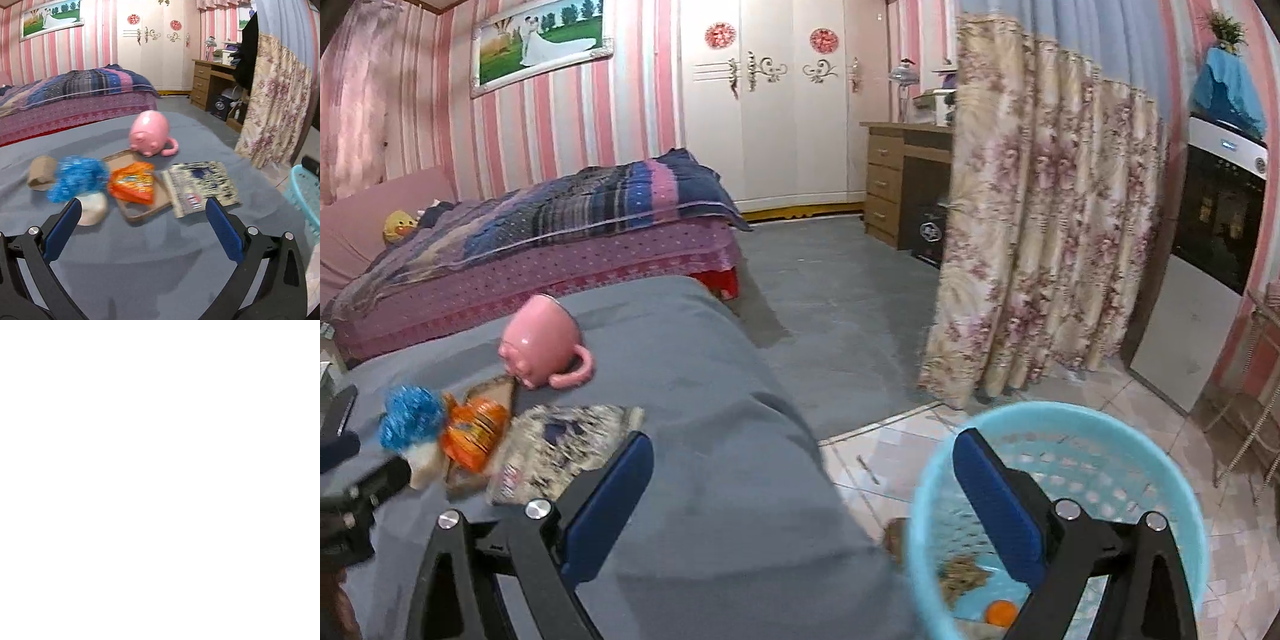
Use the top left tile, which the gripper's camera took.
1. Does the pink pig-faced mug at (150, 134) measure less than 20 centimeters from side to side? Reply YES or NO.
YES
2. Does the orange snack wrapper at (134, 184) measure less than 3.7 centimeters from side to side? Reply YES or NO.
NO
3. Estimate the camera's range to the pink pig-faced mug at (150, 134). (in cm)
26.7 centimeters.
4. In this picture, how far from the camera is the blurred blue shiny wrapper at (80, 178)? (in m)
Roughly 0.177 meters.
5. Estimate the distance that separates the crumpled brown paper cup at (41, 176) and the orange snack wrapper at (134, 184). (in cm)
Straight line: 15.0 centimeters.
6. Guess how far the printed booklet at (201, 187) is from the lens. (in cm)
That's 20.9 centimeters.
